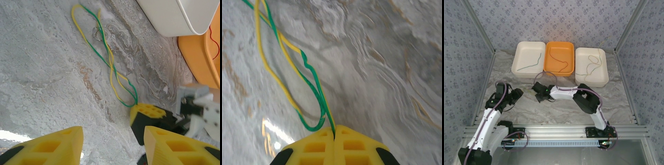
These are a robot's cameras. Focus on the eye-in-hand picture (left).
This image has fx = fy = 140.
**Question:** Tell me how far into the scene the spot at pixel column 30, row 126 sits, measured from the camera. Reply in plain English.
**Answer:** The camera is 16.9 cm from the spot at pixel column 30, row 126.

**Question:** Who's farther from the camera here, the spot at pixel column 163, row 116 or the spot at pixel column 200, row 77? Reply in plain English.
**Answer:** The spot at pixel column 200, row 77, I'd say.

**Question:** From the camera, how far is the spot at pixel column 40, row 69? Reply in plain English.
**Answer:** Approximately 16.8 cm.

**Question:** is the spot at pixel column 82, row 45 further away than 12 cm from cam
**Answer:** Yep.

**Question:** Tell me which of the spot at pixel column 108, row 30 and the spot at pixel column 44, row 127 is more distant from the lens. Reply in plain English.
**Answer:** the spot at pixel column 108, row 30

